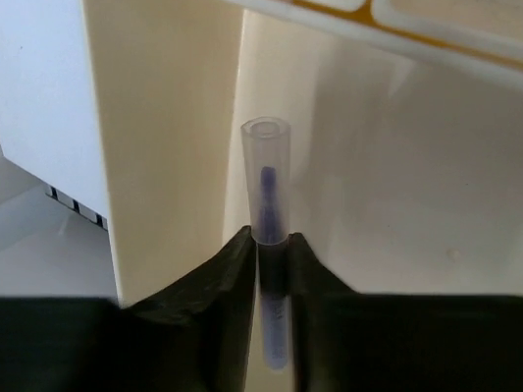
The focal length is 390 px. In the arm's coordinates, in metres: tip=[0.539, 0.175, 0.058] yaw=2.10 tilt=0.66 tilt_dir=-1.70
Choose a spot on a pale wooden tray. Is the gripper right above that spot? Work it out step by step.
Pale wooden tray: at (170, 104)
Where the gripper would land: (312, 203)
Offset right in the image ≈ -0.034 m
Offset up in the image ≈ 0.049 m
Image right, in the arm's axes = (cos(yaw), sin(yaw)) = (cos(2.10), sin(2.10)) = (-0.505, 0.863)
Image up, in the arm's axes = (-sin(yaw), cos(yaw)) = (-0.863, -0.505)
Move = offset right × image right + offset up × image up = -0.034 × (-0.505, 0.863) + 0.049 × (-0.863, -0.505) = (-0.025, -0.054) m
Target = tip + move = (0.539, 0.175) + (-0.025, -0.054) = (0.514, 0.121) m
Distance to move = √((-0.025)² + (-0.054)²) = 0.060 m
Lined up (within 0.02 m)? 0.060 ≥ 0.02, so no
